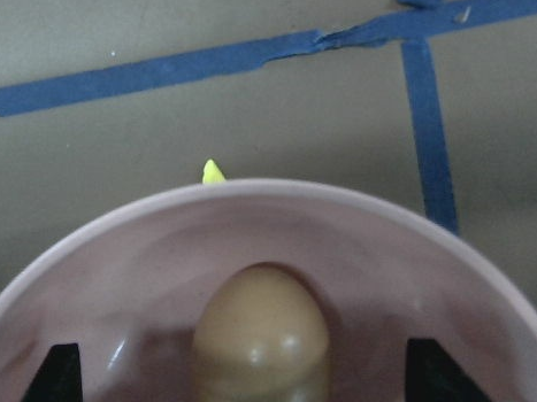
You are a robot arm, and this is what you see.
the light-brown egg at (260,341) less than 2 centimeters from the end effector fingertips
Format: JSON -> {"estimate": true}
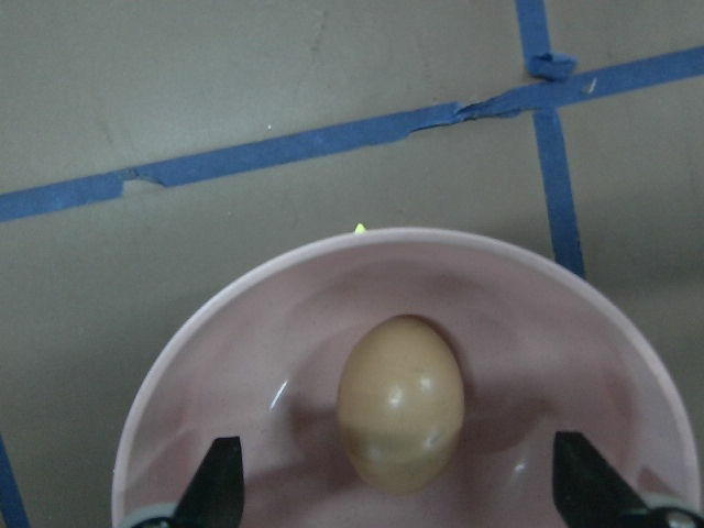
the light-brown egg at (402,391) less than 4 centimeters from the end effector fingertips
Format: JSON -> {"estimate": true}
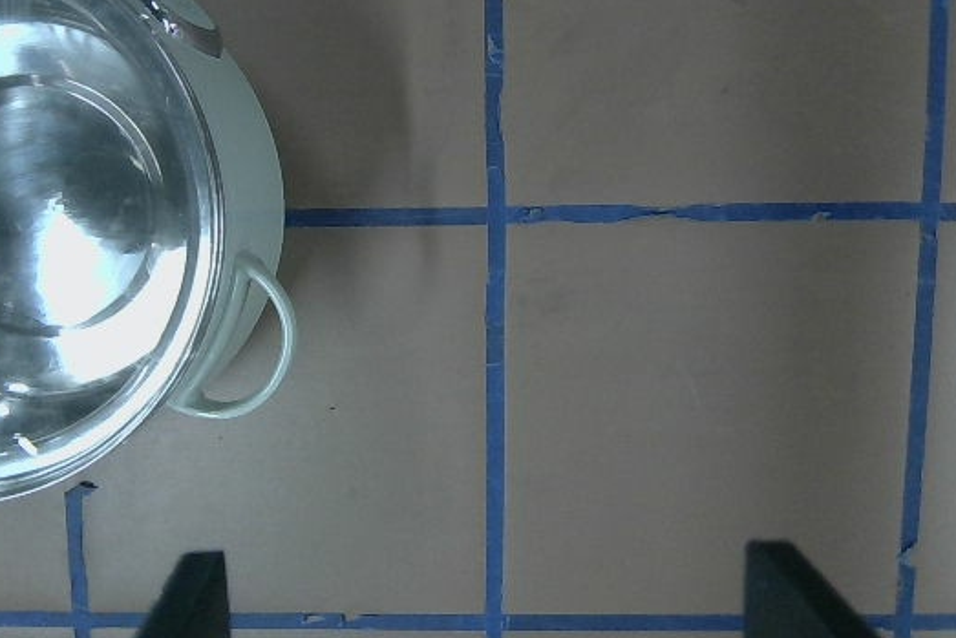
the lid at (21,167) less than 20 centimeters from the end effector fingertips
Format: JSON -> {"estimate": false}
